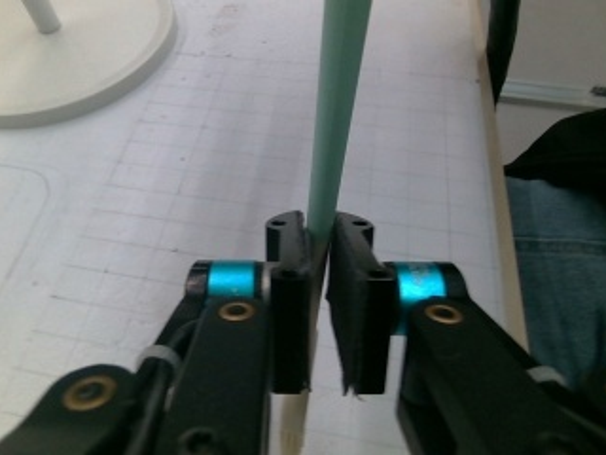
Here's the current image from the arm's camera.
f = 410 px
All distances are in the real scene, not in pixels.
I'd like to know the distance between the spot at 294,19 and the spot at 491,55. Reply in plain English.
Somewhere around 16.1 cm.
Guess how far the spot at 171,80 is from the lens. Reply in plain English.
About 31.0 cm.
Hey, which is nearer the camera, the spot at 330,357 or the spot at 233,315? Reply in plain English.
The spot at 233,315.
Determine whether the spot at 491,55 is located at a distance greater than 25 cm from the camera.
yes
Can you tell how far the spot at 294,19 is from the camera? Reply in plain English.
35.1 cm, roughly.
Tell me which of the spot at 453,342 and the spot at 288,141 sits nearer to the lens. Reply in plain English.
the spot at 453,342
